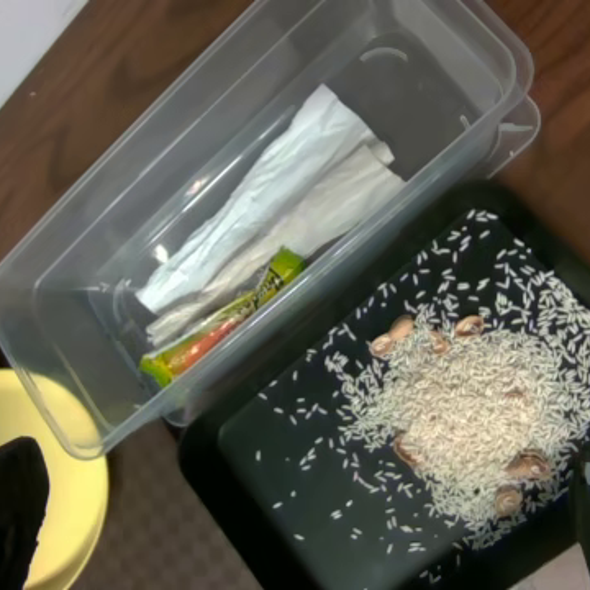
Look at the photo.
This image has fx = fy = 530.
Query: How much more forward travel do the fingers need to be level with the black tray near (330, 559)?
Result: approximately 17.7cm
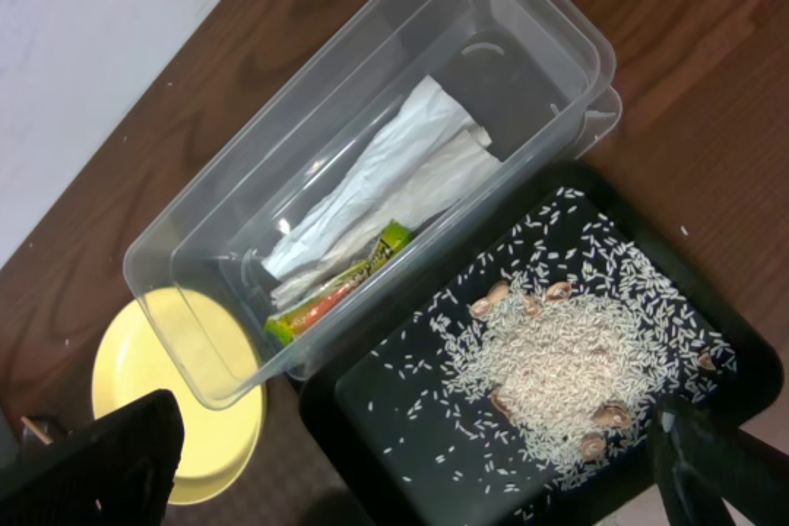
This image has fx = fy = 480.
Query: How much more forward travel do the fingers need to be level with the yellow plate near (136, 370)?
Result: approximately 28.9cm
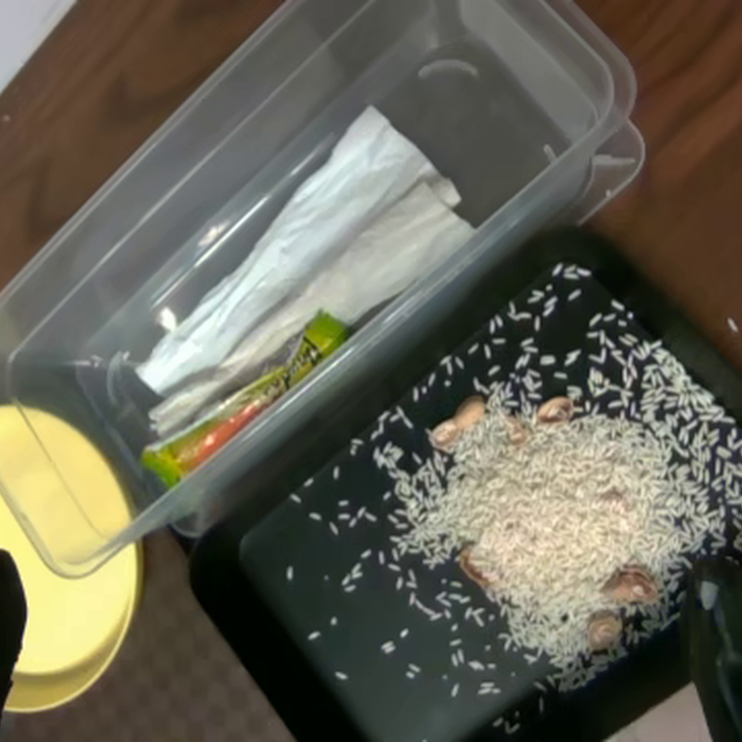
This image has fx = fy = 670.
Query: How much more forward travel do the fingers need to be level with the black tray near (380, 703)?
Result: approximately 17.7cm
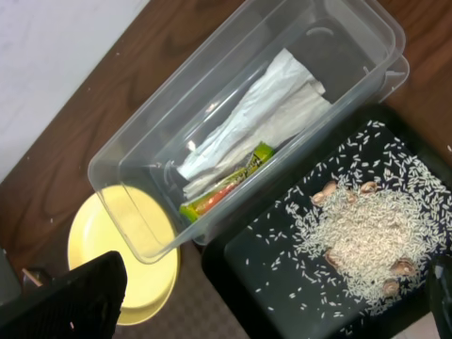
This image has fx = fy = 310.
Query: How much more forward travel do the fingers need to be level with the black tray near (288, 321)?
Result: approximately 17.7cm
